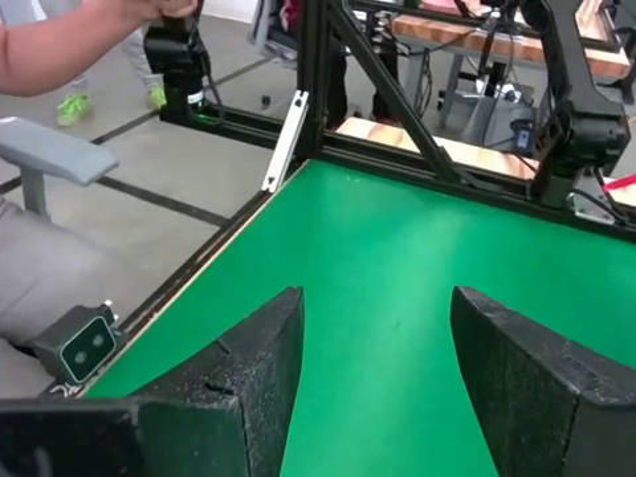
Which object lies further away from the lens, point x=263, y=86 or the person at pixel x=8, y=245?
Point x=263, y=86
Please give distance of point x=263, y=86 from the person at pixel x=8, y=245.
274.2 centimeters
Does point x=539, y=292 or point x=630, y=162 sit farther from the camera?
Point x=630, y=162
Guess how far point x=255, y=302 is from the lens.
44.8 centimeters
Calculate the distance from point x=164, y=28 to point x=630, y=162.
278.7 centimeters
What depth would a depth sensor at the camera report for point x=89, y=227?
185.9 centimeters
